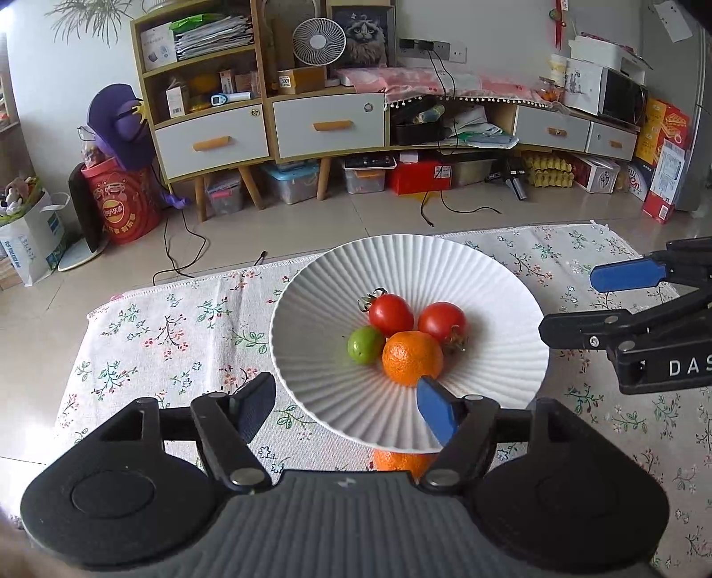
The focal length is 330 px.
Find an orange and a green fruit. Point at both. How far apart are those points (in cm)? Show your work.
Orange: at (411, 356), depth ≈ 21.5 cm
Green fruit: at (367, 342), depth ≈ 23.3 cm
Gap across the image ≈ 2.9 cm
Depth gap = 23.3 - 21.5 = 1.8 cm
Distance = √(gap across the image² + depth gap²) = √(2.9² + 1.8²) = 3.4 cm
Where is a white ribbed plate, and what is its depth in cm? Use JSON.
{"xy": [349, 398], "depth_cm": 21.1}
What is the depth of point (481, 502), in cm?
5.0
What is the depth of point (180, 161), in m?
0.914
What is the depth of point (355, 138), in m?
1.007
